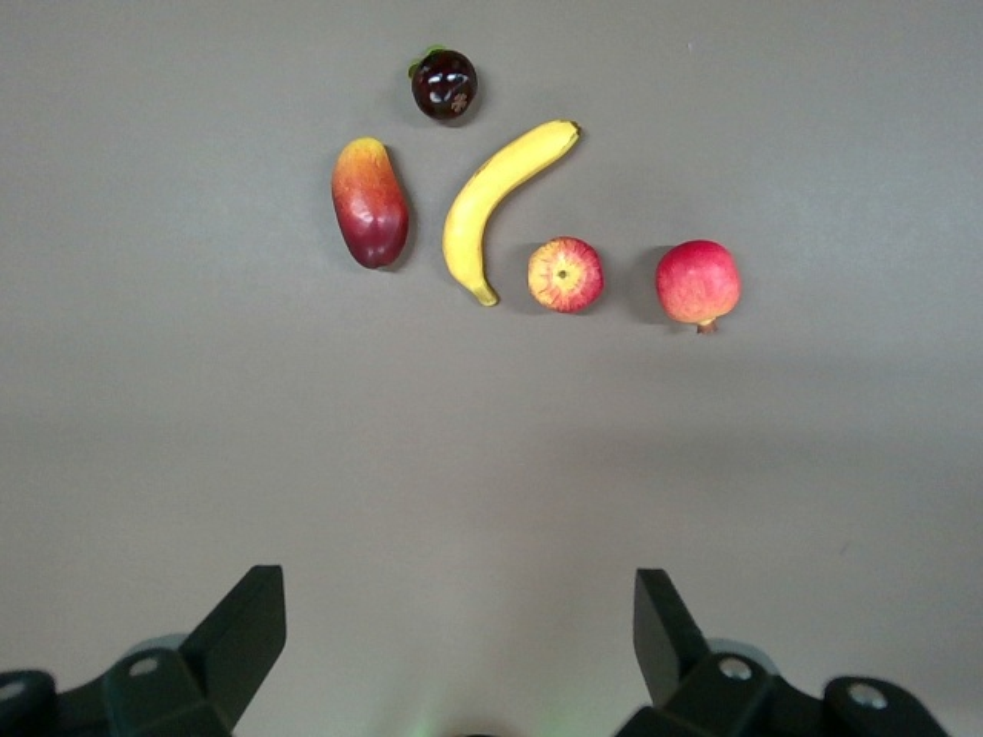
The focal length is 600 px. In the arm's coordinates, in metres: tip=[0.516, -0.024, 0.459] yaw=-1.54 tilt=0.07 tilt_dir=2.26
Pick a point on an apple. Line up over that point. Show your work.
Apple: at (564, 264)
Spot straight below the gripper: (510, 377)
Error right in the picture ≈ 0.052 m
Error up in the picture ≈ 0.111 m
Picture right, in the arm's axes = (cos(yaw), sin(yaw)) = (cos(-1.54), sin(-1.54)) = (0.031, -1.000)
Picture up, in the arm's axes = (-sin(yaw), cos(yaw)) = (1.000, 0.031)
Move = error right × picture right + error up × picture up = 0.052 × (0.031, -1.000) + 0.111 × (1.000, 0.031) = (0.113, -0.049) m
New position = tip + move = (0.516, -0.024) + (0.113, -0.049) = (0.629, -0.073) m
Distance to move = √(0.113² + (-0.049)²) = 0.123 m
Already lined up (within 0.02 m)? 0.123 ≥ 0.02, so no
